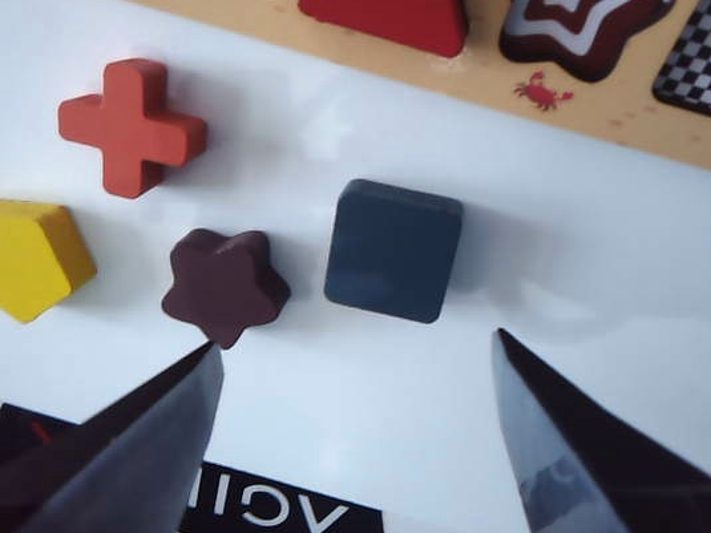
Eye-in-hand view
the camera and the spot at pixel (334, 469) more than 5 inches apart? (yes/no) Yes
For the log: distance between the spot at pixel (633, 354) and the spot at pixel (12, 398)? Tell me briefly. 7.8 inches
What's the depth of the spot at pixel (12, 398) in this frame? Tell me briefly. That's 8.4 inches.
